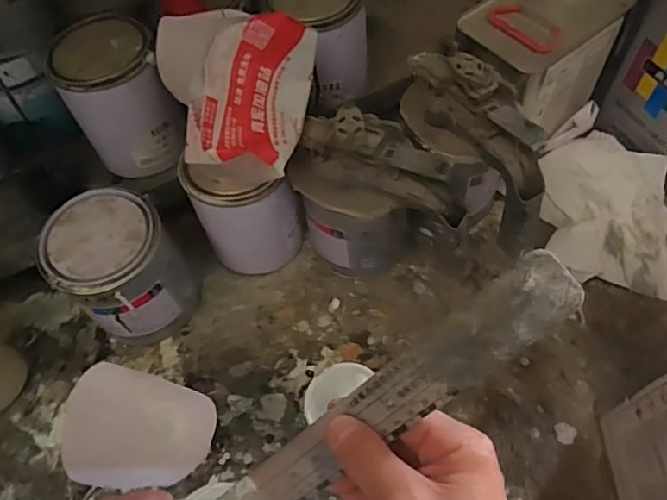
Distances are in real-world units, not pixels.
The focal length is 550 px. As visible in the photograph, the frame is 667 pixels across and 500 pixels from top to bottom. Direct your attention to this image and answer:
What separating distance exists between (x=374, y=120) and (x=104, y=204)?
0.850 feet

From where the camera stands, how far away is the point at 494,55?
1.803ft

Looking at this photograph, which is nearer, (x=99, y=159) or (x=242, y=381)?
(x=242, y=381)

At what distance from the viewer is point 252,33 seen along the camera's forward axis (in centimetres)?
45.7

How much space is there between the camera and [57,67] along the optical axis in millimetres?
532

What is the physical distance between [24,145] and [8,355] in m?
0.224

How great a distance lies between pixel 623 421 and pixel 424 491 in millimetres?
284

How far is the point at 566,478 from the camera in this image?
49.5 centimetres

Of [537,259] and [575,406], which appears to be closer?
[537,259]

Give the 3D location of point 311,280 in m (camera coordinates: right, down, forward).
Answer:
(-0.024, 0.034, 0.612)

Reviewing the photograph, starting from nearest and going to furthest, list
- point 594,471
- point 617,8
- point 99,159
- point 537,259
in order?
point 537,259, point 594,471, point 617,8, point 99,159

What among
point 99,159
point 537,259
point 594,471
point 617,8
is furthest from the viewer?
point 99,159

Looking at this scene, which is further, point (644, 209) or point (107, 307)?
point (644, 209)

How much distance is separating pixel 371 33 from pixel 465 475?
615 millimetres

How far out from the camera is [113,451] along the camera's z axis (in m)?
0.482

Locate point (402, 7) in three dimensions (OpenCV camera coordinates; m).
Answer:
(0.096, -0.335, 0.763)

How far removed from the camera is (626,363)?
1.762 ft

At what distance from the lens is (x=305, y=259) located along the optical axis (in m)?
0.622

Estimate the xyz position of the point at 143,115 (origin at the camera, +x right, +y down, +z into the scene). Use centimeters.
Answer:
(-19.2, -13.6, 56.8)

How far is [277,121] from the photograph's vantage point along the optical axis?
1.607 feet

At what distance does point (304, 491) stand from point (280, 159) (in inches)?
10.14

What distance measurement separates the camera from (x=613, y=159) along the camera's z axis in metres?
0.619

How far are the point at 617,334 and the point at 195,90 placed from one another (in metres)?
0.463
